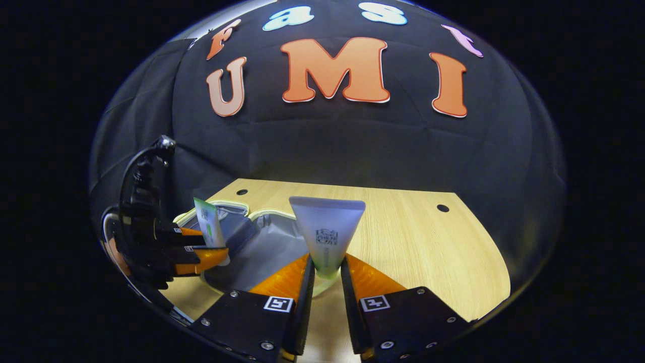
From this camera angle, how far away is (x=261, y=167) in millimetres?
693

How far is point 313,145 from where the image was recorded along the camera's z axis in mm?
594

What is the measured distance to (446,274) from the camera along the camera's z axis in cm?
25.5

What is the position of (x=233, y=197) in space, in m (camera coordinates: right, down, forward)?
(-0.345, 0.002, 0.601)

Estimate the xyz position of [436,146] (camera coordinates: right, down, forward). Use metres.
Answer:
(0.429, -0.211, 0.474)

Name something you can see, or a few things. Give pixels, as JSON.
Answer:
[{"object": "grey tube", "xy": [326, 232]}]

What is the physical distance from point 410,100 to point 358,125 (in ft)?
0.712

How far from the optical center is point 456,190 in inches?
21.99

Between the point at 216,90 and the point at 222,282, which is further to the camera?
the point at 216,90

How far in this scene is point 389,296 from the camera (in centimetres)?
6.6

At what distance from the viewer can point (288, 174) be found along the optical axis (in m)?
0.695

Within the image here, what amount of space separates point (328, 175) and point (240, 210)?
37.8 centimetres

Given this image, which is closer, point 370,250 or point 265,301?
point 265,301

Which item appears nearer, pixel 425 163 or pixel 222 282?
pixel 222 282

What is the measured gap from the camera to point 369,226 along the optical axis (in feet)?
1.421

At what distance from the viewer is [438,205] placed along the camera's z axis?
0.499 meters

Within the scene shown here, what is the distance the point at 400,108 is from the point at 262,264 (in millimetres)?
634

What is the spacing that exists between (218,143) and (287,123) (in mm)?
349
